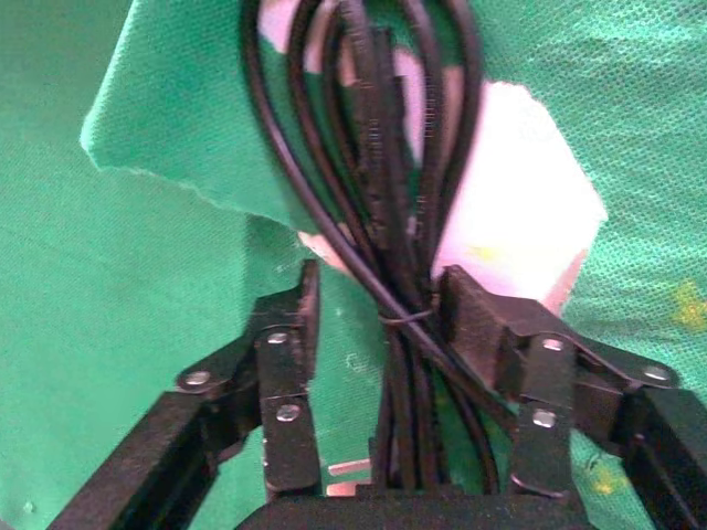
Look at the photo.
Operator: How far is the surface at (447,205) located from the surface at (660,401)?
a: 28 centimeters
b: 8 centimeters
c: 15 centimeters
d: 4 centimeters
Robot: b
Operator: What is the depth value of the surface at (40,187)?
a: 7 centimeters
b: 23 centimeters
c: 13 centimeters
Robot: b
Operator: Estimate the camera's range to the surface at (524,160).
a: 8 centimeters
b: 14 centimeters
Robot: b
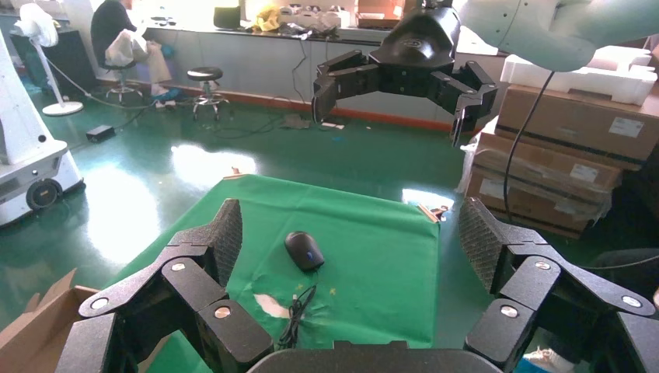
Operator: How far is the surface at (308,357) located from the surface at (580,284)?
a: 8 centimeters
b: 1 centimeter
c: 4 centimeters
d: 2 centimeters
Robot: a
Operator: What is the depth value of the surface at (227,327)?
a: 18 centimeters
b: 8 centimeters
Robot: b
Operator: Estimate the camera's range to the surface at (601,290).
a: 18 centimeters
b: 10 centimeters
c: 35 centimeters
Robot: b
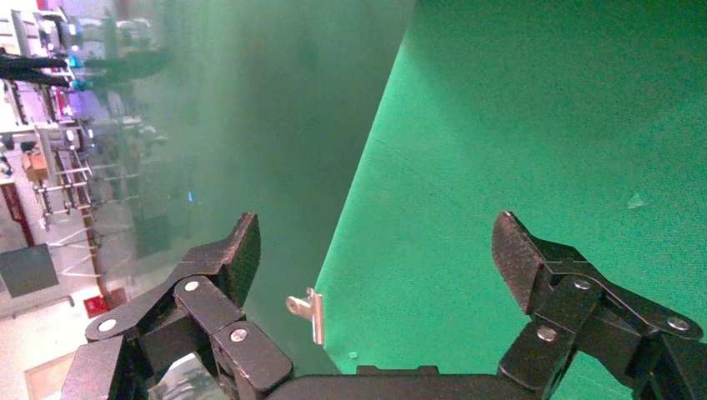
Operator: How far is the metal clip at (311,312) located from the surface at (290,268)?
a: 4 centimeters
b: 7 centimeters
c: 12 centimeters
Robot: b
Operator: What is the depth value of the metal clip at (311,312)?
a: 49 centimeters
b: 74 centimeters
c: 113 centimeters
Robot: a
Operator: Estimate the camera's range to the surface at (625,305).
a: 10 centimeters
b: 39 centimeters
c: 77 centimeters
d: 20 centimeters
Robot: a
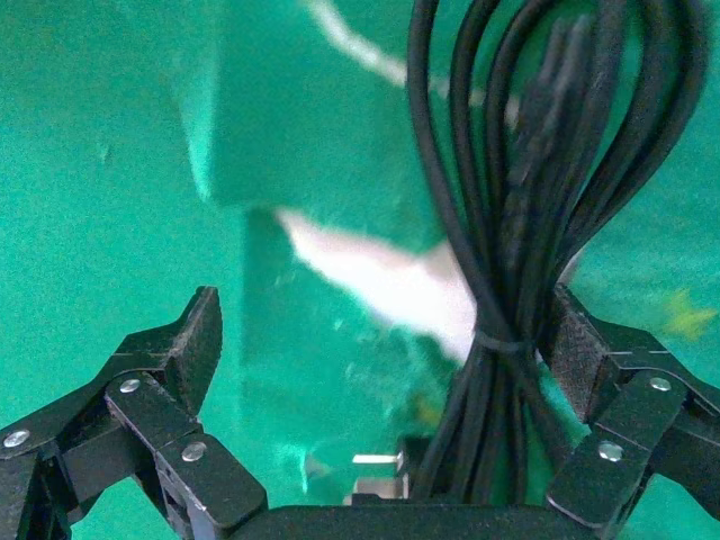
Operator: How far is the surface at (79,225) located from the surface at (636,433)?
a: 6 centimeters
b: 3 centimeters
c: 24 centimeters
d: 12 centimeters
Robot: c
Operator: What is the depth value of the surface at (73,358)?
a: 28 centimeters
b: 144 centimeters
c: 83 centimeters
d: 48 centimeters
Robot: a
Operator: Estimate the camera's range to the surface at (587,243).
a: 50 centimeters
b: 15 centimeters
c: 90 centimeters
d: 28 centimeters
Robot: b
